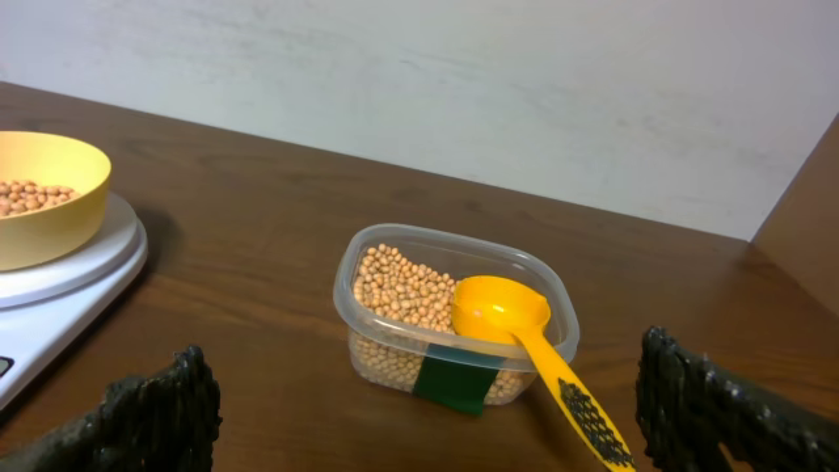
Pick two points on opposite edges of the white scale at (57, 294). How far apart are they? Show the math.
Physical span ≈ 4.8 cm
Edge pixels: (27, 269), (84, 327)
Span in the image = √((84 − 27)² + (327 − 269)²) = 81 px
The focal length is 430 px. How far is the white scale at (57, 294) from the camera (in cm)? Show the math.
Depth = focal length × physical span ÷ span in the image = 430 × 4.8 ÷ 81 = 25.5 cm
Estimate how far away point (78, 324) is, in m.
0.259
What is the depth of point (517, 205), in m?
0.590
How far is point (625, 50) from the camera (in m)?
0.533
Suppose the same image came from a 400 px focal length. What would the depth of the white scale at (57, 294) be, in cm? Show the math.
Depth = focal length × physical span ÷ span in the image = 400 × 4.8 ÷ 81 = 23.7 cm
